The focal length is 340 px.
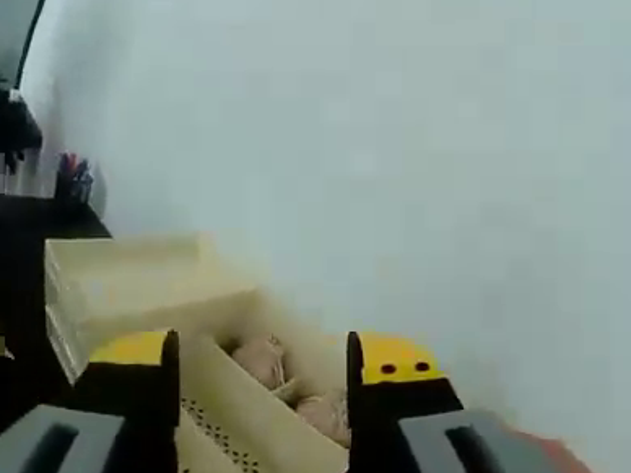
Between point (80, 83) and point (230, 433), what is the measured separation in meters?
1.004

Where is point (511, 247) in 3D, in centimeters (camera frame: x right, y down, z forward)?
(17.2, 1.7, 26.9)

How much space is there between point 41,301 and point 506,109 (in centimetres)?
60.9

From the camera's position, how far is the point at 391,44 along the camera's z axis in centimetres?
30.7

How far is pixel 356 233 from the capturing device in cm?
34.9

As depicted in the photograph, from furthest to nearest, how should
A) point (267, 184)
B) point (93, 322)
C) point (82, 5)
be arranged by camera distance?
point (82, 5)
point (267, 184)
point (93, 322)

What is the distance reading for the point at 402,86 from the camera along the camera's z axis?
1.011ft

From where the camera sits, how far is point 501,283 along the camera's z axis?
0.903 ft

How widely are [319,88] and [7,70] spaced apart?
8.365ft

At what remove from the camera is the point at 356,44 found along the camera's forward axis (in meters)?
0.327

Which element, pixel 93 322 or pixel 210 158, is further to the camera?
pixel 210 158

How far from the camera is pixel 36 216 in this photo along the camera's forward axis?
1.785 ft

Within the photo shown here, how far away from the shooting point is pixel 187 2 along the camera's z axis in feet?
1.580

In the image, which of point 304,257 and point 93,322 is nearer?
point 93,322

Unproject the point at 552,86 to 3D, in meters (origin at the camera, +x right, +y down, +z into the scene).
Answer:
(0.215, -0.116, 0.230)

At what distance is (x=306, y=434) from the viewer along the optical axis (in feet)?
0.923

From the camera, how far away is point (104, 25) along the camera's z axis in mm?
689

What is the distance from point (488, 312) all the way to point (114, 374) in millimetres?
299

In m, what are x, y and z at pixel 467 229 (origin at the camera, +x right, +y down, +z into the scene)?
(0.137, -0.001, 0.290)

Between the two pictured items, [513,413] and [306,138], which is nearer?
[513,413]

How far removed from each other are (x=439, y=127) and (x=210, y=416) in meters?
0.377

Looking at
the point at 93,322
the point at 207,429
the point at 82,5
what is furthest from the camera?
the point at 82,5

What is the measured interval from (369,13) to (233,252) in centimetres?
33.9
